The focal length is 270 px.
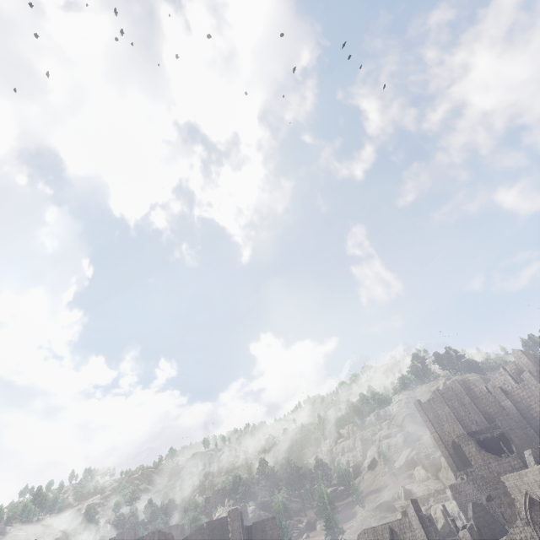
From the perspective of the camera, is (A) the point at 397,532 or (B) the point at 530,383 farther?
(B) the point at 530,383

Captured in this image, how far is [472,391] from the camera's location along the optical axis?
46.8 metres

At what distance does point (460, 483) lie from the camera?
141 ft

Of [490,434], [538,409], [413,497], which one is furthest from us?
[413,497]

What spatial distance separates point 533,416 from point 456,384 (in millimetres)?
10367

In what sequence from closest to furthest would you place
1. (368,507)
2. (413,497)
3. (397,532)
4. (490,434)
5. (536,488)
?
1. (536,488)
2. (397,532)
3. (490,434)
4. (413,497)
5. (368,507)

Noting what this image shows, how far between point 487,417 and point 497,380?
10944 mm

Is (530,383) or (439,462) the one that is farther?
(439,462)

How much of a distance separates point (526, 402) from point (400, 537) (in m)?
26.9

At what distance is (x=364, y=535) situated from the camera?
38.2 metres

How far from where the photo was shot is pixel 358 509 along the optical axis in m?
78.6

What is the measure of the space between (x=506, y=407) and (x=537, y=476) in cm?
2242

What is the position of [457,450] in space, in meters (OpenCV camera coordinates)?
(33.14, 31.80, 47.66)

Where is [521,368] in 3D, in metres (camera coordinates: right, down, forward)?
(45.56, 17.78, 48.84)

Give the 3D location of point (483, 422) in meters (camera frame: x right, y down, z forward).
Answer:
(35.15, 25.03, 44.38)

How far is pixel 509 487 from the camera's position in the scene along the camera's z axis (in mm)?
26125

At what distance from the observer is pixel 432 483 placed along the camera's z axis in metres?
64.9

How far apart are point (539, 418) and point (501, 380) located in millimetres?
12697

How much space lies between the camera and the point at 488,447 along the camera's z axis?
4038 centimetres

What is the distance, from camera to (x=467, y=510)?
41531 millimetres

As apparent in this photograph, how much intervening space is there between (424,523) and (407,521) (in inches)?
93.7

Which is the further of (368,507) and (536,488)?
(368,507)

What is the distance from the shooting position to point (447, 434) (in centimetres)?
4891
